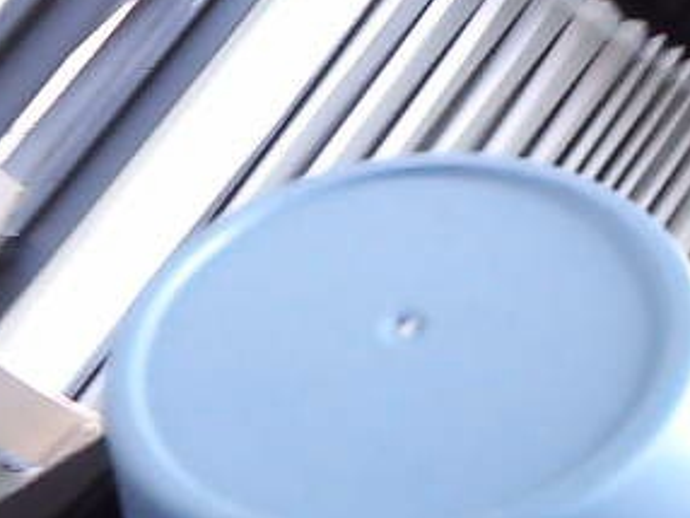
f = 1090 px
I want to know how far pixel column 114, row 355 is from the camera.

Somewhere near 10.0cm.

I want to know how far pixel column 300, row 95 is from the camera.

Somewhere near 335.2cm.

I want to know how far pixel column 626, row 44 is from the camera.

Somewhere near 349.1cm.

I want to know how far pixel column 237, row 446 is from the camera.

Somewhere near 8.9cm.

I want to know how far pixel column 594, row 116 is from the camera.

Somewhere near 346.7cm.

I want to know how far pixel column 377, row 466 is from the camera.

Somewhere near 8.5cm.

